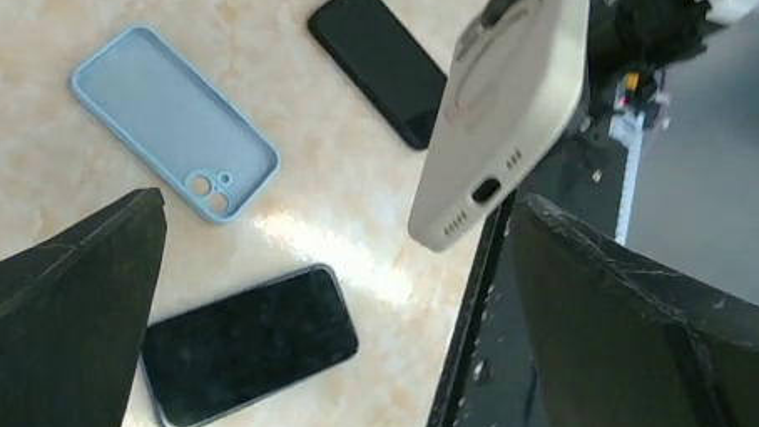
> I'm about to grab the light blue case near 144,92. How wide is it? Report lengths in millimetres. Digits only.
77
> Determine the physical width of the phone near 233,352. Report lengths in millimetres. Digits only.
68
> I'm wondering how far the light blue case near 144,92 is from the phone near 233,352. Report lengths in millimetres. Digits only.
192
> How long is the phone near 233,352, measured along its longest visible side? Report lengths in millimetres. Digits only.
144
